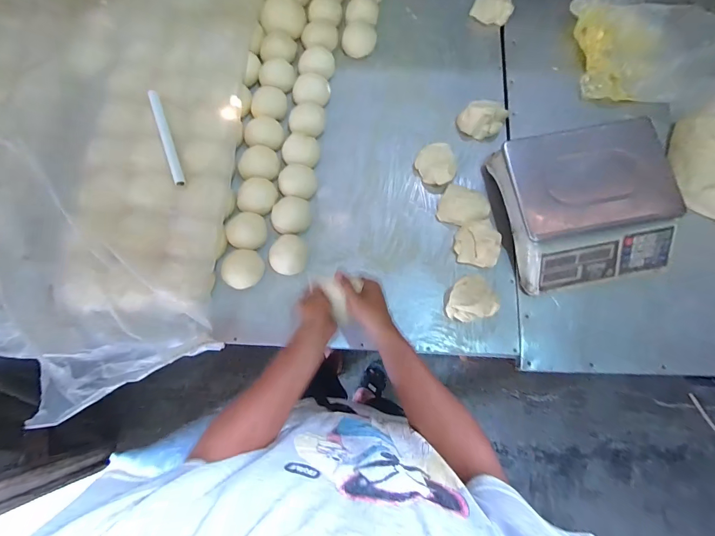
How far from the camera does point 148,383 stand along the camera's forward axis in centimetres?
153.8

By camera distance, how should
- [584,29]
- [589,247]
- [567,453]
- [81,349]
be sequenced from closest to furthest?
[589,247]
[81,349]
[584,29]
[567,453]

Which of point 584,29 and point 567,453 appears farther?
point 567,453

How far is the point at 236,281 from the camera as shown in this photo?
0.732 m

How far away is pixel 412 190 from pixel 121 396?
155.4 cm

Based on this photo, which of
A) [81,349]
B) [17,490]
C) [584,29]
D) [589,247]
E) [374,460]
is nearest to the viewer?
[374,460]

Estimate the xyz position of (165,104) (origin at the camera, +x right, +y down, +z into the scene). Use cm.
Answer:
(-43.8, -37.3, 75.1)

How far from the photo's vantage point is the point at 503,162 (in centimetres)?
72.2

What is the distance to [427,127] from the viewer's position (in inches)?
32.07

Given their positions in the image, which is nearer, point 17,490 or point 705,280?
point 705,280

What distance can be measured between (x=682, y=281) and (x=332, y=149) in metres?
0.885

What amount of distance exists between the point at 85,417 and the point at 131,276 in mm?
1135

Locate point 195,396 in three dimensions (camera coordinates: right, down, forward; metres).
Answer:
(-0.821, 0.652, 1.675)

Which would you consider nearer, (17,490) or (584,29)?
(584,29)

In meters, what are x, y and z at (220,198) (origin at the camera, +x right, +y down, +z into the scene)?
(-0.304, -0.155, 0.732)

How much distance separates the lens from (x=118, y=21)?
819 mm

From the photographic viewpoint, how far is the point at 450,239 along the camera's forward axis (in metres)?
0.754

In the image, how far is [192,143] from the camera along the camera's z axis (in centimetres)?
74.7

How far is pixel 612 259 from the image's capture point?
69.4cm

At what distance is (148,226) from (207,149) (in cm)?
21.3

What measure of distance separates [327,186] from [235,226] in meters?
0.235

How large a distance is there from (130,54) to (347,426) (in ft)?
3.204

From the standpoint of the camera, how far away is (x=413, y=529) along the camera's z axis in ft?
0.831
